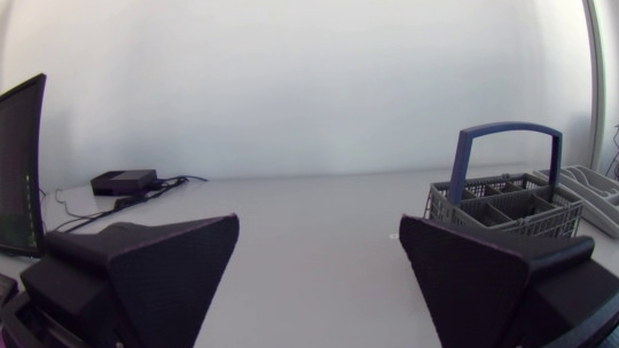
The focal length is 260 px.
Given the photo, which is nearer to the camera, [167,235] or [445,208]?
[167,235]

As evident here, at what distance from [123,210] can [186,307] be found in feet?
2.31

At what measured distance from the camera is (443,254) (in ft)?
0.25

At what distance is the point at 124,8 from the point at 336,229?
106.3 cm

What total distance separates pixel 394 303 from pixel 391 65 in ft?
2.22

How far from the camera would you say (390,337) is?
23.7 cm

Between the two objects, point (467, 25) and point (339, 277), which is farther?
point (467, 25)

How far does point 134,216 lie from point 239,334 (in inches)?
18.38

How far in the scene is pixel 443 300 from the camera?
74 millimetres

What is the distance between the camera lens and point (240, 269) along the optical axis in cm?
37.6

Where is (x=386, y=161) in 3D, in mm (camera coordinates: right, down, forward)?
(248, -37, 808)

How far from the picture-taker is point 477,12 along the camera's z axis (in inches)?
25.40

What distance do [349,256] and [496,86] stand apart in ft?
2.70

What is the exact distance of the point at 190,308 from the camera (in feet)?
0.23

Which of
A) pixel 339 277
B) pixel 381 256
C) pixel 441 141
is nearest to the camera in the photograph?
pixel 339 277

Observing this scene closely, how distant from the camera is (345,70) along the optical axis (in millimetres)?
729

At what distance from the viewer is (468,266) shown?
6.3 cm

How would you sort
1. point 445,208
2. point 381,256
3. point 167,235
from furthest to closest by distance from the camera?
point 381,256 → point 445,208 → point 167,235

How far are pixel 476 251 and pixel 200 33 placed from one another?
0.89 meters

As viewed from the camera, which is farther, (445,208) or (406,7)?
(406,7)

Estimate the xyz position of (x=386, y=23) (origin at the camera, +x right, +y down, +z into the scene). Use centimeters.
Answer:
(23.8, -46.4, 68.1)

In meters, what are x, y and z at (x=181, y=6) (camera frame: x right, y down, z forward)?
(-0.439, -0.553, 0.662)

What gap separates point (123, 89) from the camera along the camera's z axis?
2.431ft
